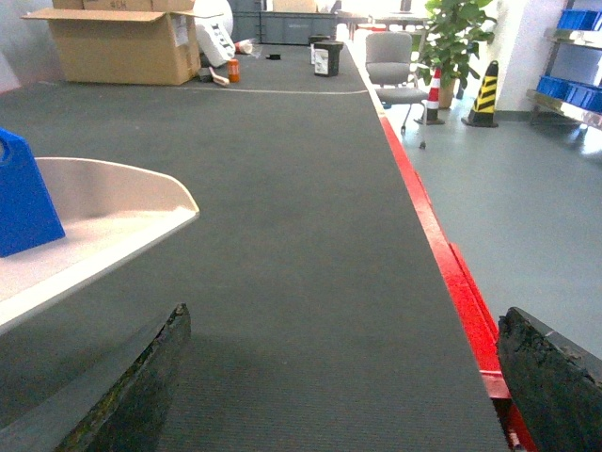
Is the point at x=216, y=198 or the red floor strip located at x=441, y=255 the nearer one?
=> The red floor strip located at x=441, y=255 sits closer.
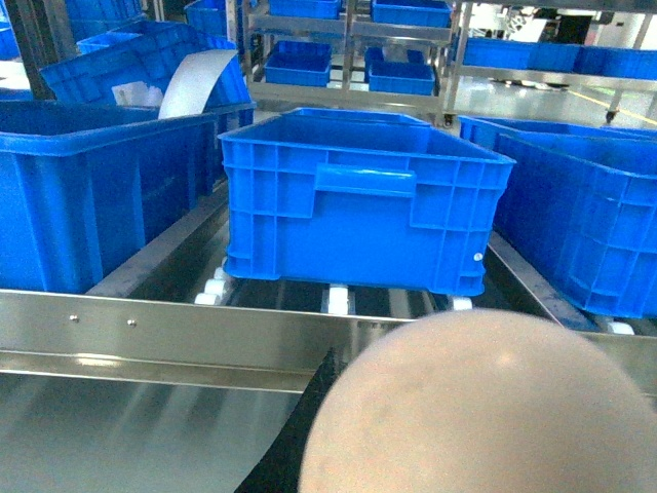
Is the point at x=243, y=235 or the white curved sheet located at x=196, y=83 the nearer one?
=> The point at x=243, y=235 sits closer.
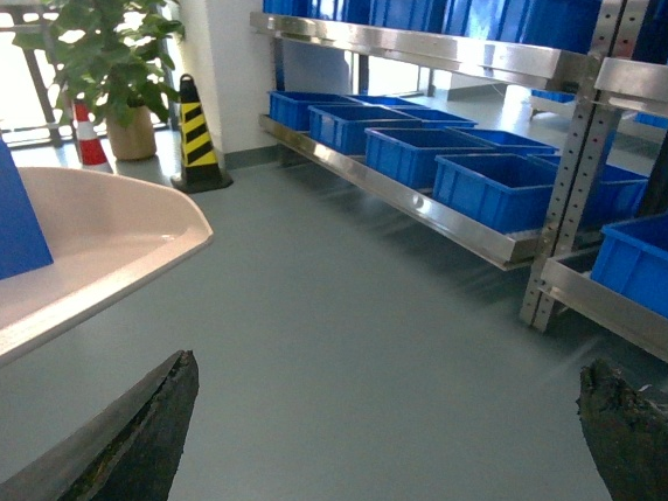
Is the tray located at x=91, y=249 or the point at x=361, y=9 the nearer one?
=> The tray located at x=91, y=249 sits closer.
